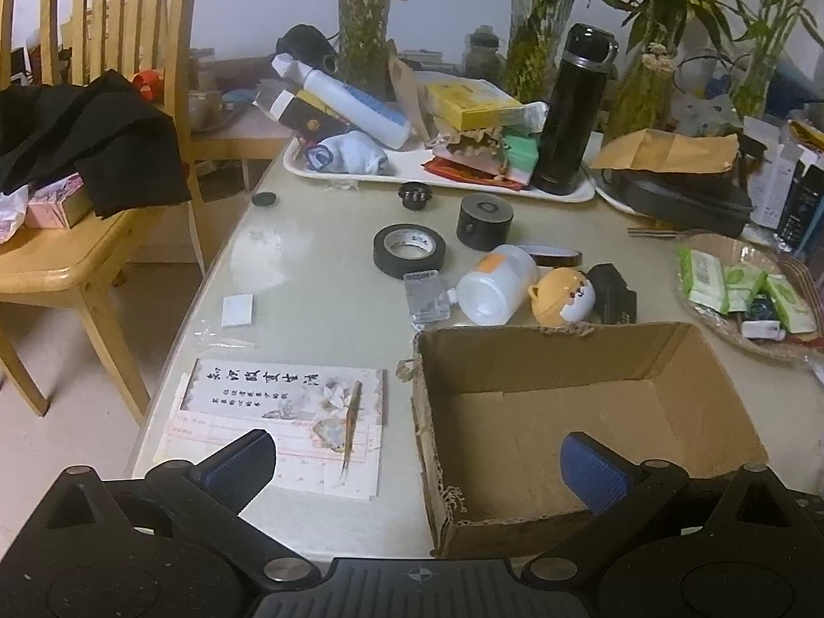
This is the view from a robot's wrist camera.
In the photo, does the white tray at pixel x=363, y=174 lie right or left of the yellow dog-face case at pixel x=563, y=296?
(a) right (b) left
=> b
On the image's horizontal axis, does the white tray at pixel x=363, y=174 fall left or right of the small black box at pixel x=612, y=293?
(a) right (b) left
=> b
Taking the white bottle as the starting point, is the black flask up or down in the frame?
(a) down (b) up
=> b
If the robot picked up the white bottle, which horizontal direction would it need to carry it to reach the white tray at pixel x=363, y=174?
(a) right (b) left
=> b
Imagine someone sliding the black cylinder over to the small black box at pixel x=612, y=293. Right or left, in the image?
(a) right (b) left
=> a
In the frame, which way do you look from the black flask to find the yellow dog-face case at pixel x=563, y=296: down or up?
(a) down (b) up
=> a
